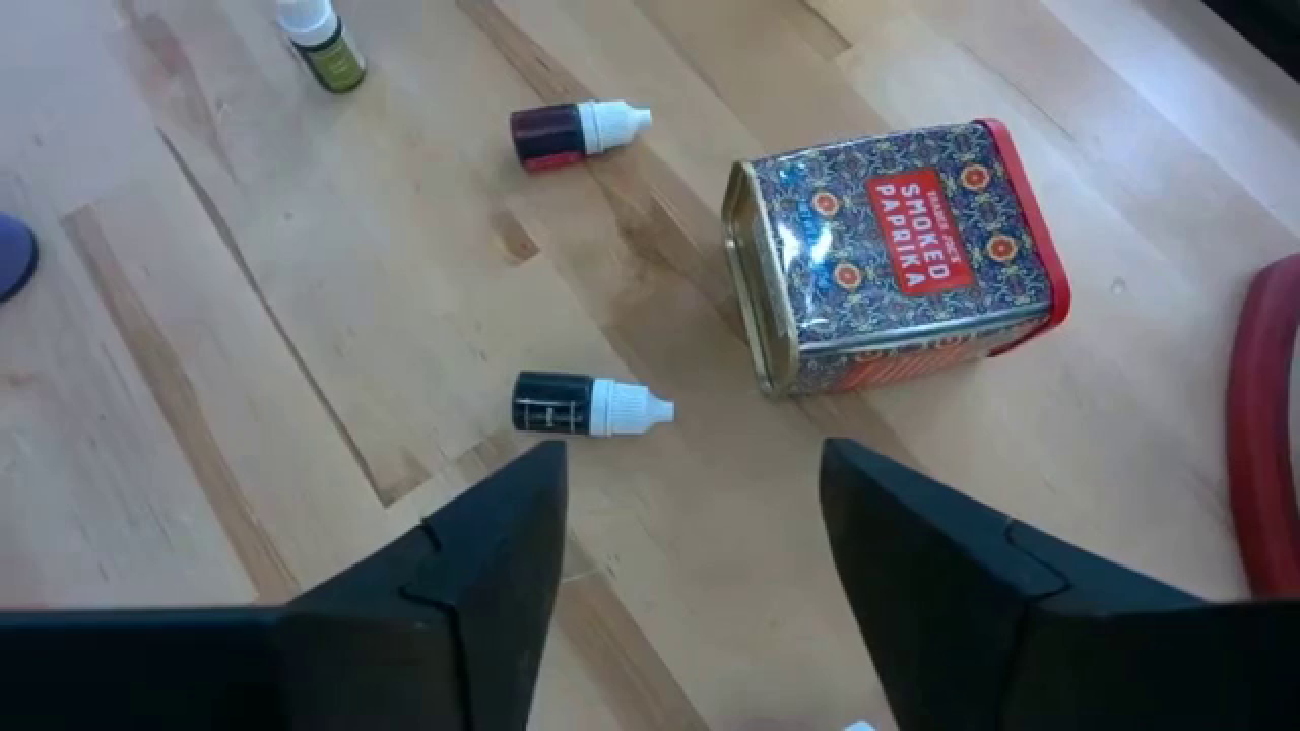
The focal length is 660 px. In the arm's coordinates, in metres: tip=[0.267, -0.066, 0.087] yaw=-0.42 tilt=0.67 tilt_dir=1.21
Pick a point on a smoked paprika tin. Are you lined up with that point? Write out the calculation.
Smoked paprika tin: pixel (894, 254)
Where the gripper would land if it went straight down: (694, 523)
Error right in the image ≈ 0.056 m
Error up in the image ≈ 0.069 m
Image right, in the arm's axes = (cos(yaw), sin(yaw)) = (cos(-0.42), sin(-0.42)) = (0.913, -0.408)
Image up, in the arm's axes = (-sin(yaw), cos(yaw)) = (0.408, 0.913)
Move = error right × image right + error up × image up = 0.056 × (0.913, -0.408) + 0.069 × (0.408, 0.913) = (0.079, 0.040) m
Goal = tip + move = (0.267, -0.066) + (0.079, 0.040) = (0.346, -0.026) m
Distance to move = √(0.079² + 0.040²) = 0.089 m
Lined up (within 0.02 m)? 0.089 ≥ 0.02, so no
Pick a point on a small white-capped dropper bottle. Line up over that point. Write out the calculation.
Small white-capped dropper bottle: pixel (586, 407)
Where the gripper would land if it went straight down: (694, 523)
Error right in the image ≈ -0.032 m
Error up in the image ≈ 0.032 m
Image right, in the arm's axes = (cos(yaw), sin(yaw)) = (cos(-0.42), sin(-0.42)) = (0.913, -0.408)
Image up, in the arm's axes = (-sin(yaw), cos(yaw)) = (0.408, 0.913)
Move = error right × image right + error up × image up = -0.032 × (0.913, -0.408) + 0.032 × (0.408, 0.913) = (-0.016, 0.042) m
Goal = tip + move = (0.267, -0.066) + (-0.016, 0.042) = (0.251, -0.024) m
Distance to move = √((-0.016)² + 0.042²) = 0.045 m
Lined up to begin with (within 0.02 m)? 0.045 ≥ 0.02, so no
